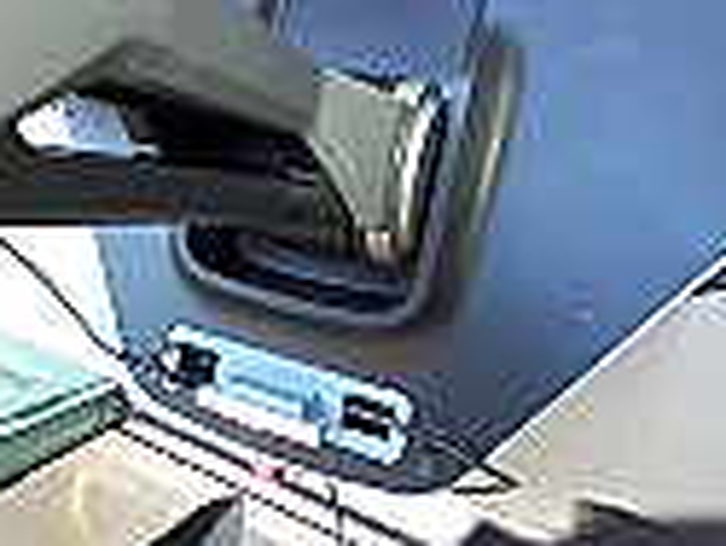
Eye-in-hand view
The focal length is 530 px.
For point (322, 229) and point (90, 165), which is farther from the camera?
point (322, 229)
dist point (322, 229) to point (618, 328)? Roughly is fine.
around 20 centimeters
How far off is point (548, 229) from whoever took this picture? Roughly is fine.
around 36 centimeters
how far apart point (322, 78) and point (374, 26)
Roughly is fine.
around 22 centimeters
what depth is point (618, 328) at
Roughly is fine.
around 35 centimeters
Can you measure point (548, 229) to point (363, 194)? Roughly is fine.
around 14 centimeters
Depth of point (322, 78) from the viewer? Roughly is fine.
around 24 centimeters
